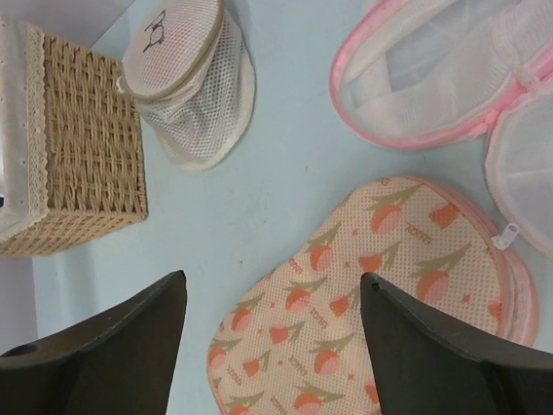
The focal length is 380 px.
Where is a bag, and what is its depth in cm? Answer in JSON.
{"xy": [187, 75], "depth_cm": 40.4}
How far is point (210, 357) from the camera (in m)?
0.418
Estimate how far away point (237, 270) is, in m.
0.446
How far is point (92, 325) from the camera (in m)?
0.091
